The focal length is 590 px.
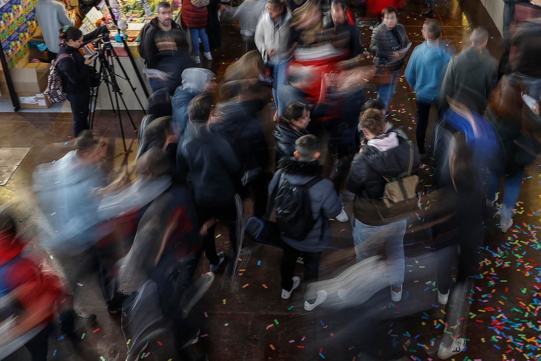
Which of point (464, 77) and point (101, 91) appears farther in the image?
point (101, 91)

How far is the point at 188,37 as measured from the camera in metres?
6.56

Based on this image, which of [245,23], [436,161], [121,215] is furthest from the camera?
[245,23]

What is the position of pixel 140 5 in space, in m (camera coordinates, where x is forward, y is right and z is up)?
(8.39, -1.87, 2.54)

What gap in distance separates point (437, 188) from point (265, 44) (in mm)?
2644

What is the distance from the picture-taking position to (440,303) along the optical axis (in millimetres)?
4699

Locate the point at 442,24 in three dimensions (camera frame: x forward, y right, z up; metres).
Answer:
(9.20, 2.81, 2.54)

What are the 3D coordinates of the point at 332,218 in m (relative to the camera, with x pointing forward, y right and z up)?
(4.55, 0.48, -0.28)

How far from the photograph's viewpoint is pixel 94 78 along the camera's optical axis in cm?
598

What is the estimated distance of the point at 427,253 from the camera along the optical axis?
12.6ft

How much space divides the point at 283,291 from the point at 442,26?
599 cm

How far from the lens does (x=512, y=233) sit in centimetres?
533

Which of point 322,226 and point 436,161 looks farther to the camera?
point 436,161

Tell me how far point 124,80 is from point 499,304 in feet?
16.2

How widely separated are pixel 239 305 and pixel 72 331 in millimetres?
1250

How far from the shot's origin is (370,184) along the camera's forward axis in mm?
4045

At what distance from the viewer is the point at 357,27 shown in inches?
247

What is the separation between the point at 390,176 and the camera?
13.1 feet

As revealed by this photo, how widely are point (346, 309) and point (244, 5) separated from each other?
4319 mm

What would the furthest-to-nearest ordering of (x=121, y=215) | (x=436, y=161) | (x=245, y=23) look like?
(x=245, y=23), (x=436, y=161), (x=121, y=215)

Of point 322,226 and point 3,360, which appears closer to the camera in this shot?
point 3,360

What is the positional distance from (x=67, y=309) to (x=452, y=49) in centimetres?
425

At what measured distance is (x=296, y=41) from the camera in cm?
554
